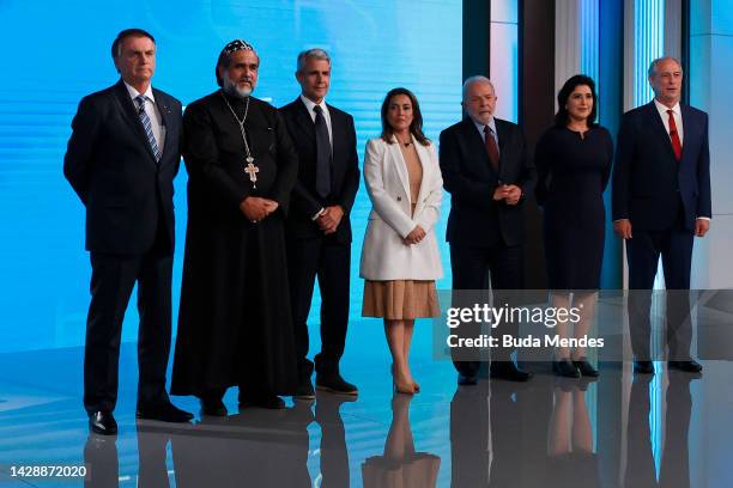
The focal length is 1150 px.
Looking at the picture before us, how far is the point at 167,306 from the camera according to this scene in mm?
4805

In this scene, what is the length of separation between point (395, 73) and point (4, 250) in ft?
10.2

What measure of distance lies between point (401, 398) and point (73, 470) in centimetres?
183

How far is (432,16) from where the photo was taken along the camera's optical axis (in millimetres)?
8578

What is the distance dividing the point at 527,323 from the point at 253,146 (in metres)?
2.88

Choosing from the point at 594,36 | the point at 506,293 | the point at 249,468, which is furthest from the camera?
the point at 594,36

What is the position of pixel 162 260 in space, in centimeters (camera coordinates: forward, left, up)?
(477, 85, -7)

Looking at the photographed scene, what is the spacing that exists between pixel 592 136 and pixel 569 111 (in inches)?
7.0

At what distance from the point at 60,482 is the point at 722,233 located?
6.28 m

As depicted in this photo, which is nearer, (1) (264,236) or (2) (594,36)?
(1) (264,236)

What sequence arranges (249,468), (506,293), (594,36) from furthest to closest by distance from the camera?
(594,36) > (506,293) > (249,468)

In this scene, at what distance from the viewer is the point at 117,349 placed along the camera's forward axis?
15.3ft

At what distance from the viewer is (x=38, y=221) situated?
23.2 feet

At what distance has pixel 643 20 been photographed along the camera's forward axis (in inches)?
353

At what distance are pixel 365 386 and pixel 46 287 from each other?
2.42 meters

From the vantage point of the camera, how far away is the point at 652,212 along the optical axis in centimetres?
616

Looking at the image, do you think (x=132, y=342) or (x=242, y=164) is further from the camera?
(x=132, y=342)

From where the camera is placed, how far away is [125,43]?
15.1ft

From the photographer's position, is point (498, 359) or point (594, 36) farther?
point (594, 36)

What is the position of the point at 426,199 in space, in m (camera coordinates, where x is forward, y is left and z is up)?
(5.52, -0.29, 0.22)

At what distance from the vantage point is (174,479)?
3.96m

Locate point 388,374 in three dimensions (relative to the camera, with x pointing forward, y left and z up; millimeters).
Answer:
(6188, -119, -707)

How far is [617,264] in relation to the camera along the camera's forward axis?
9.42 m
